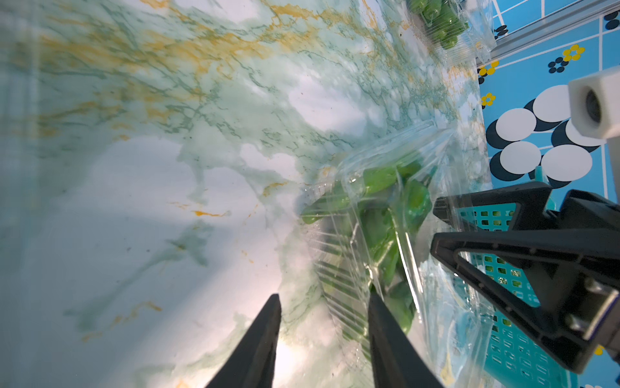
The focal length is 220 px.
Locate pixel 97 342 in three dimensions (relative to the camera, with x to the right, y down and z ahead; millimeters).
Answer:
(-83, 56, 81)

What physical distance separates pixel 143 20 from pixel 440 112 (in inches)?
14.75

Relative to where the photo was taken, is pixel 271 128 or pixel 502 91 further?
pixel 502 91

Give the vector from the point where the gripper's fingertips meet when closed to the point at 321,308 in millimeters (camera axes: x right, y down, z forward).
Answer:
(1, 33, 57)

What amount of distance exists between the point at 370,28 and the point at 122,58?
0.22 metres

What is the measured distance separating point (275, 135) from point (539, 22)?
0.73 m

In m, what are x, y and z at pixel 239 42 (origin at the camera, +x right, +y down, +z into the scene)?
(-0.048, -0.078, 0.130)

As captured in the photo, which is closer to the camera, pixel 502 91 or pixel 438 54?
pixel 438 54

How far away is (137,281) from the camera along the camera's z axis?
0.294 ft

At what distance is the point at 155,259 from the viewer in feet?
0.31

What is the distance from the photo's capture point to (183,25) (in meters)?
0.11

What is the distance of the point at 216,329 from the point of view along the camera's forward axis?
0.351 ft

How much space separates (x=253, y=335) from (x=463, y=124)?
1.618 feet

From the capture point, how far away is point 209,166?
113 mm

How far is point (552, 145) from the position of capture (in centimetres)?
51.6

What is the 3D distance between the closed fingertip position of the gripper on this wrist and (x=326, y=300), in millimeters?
66

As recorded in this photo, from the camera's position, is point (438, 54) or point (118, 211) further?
point (438, 54)

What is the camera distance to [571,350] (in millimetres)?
109

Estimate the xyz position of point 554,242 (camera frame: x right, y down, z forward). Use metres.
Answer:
(0.116, 0.028, 0.108)

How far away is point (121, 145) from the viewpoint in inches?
3.55

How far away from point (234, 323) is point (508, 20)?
75.0 cm

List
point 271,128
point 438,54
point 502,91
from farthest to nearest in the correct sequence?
point 502,91
point 438,54
point 271,128

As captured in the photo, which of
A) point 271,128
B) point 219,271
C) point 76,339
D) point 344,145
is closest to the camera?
point 76,339

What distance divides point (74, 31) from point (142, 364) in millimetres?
126

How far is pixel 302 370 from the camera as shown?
0.447 feet

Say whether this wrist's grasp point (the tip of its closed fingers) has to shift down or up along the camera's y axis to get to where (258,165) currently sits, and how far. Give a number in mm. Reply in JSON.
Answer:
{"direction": "up", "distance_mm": 60}

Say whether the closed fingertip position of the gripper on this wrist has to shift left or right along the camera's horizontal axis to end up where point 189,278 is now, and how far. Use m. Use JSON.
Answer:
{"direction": "left", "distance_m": 0.062}
